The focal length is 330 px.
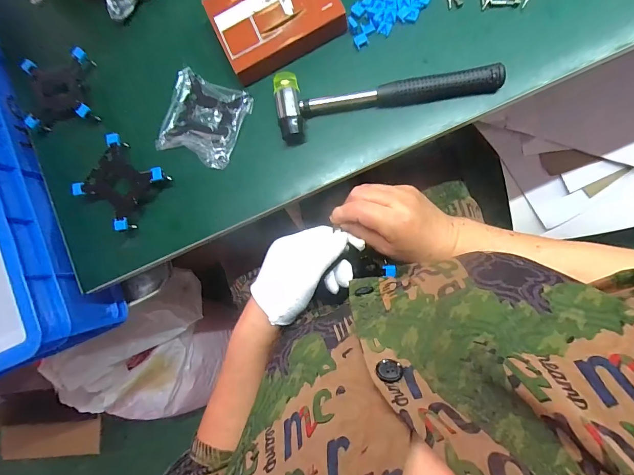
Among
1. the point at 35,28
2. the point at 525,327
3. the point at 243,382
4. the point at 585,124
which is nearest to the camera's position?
the point at 525,327

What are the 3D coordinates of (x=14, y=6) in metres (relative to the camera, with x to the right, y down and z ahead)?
(-0.417, -0.319, 0.451)

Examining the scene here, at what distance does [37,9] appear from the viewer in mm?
446

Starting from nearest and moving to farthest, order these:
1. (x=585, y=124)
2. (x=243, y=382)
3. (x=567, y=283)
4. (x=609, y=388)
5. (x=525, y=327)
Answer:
1. (x=609, y=388)
2. (x=525, y=327)
3. (x=567, y=283)
4. (x=243, y=382)
5. (x=585, y=124)

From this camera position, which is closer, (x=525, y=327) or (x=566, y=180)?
(x=525, y=327)

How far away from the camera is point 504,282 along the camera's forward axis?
0.227 metres

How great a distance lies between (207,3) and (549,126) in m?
0.754

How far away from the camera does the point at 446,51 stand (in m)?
0.367

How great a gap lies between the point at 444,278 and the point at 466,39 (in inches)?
11.19

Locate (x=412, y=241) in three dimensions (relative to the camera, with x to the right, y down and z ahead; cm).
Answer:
(9.7, 0.4, 33.2)

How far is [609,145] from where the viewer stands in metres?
0.738

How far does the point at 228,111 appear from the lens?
0.399m

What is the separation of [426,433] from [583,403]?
0.241 feet

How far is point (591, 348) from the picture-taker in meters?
0.172

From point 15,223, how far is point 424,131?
48.9 centimetres

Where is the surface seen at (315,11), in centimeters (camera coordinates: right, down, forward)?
(-0.2, -24.9, 36.1)

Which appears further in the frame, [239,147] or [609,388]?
[239,147]

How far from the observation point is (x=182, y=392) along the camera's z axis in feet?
2.811

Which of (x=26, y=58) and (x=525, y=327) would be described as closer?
(x=525, y=327)

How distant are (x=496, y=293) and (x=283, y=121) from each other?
0.273 meters

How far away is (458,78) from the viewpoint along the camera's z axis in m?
0.349

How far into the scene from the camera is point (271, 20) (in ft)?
1.204

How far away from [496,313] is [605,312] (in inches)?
2.17
